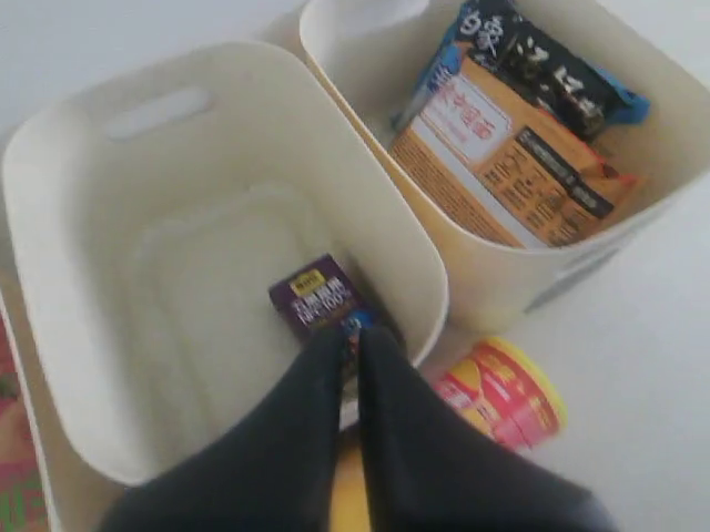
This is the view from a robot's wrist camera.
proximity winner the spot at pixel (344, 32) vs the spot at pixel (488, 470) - The spot at pixel (488, 470).
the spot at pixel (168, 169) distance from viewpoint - 16 inches.
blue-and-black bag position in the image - (543, 61)
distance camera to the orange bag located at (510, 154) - 14 inches.
